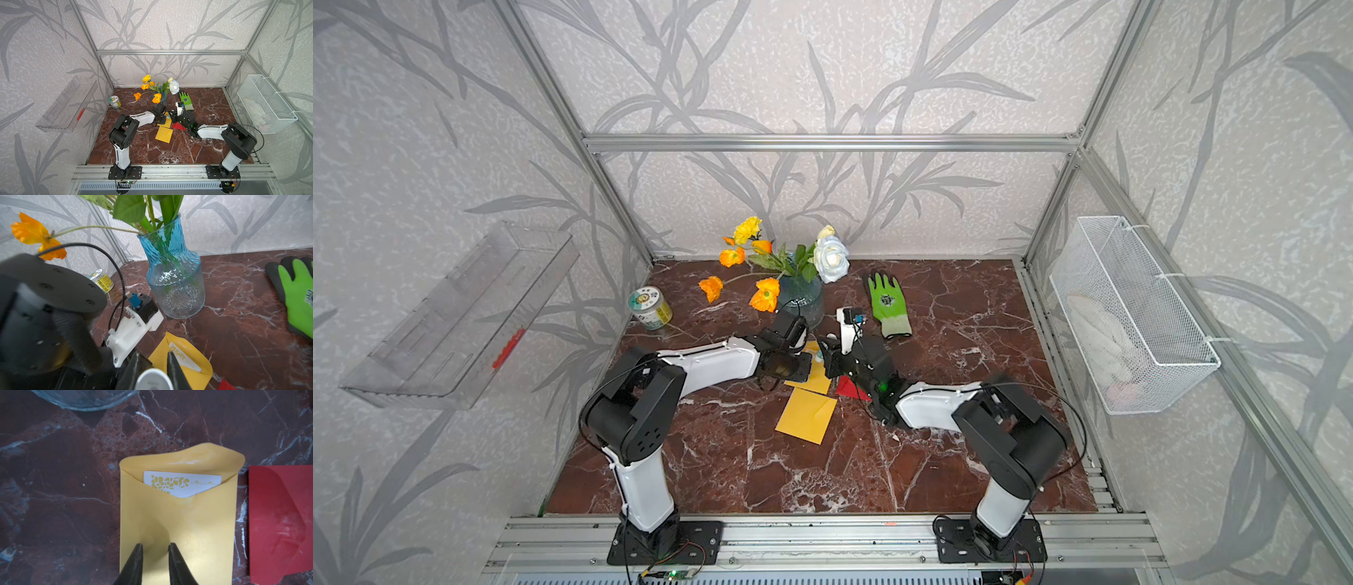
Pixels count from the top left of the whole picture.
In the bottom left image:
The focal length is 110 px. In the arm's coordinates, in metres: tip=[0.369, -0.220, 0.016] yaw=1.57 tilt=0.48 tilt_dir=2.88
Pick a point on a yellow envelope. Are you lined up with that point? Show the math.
Yellow envelope: pixel (177, 525)
Going straight down, the gripper lands at: (155, 546)
Offset right in the image ≈ 0.021 m
Offset up in the image ≈ 0.017 m
Image right, in the arm's axes = (cos(yaw), sin(yaw)) = (cos(1.57), sin(1.57)) = (0.001, 1.000)
Image up, in the arm's axes = (-sin(yaw), cos(yaw)) = (-1.000, 0.001)
Move = offset right · image right + offset up · image up = 0.021 · (0.001, 1.000) + 0.017 · (-1.000, 0.001) = (-0.017, 0.021) m
Goal = tip + move = (0.369, -0.220) + (-0.017, 0.021) = (0.352, -0.199) m
Distance to move = √((-0.017)² + 0.021²) = 0.027 m
Lined up (within 0.02 m)? 0.027 ≥ 0.02, so no
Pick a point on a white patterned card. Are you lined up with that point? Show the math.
White patterned card: pixel (182, 484)
Going straight down, the gripper lands at: (155, 546)
Offset right in the image ≈ 0.025 m
Offset up in the image ≈ 0.052 m
Image right, in the arm's axes = (cos(yaw), sin(yaw)) = (cos(1.57), sin(1.57)) = (0.001, 1.000)
Image up, in the arm's axes = (-sin(yaw), cos(yaw)) = (-1.000, 0.001)
Move = offset right · image right + offset up · image up = 0.025 · (0.001, 1.000) + 0.052 · (-1.000, 0.001) = (-0.052, 0.025) m
Goal = tip + move = (0.369, -0.220) + (-0.052, 0.025) = (0.317, -0.195) m
Distance to move = √((-0.052)² + 0.025²) = 0.058 m
Lined up (within 0.02 m)? 0.058 ≥ 0.02, so no
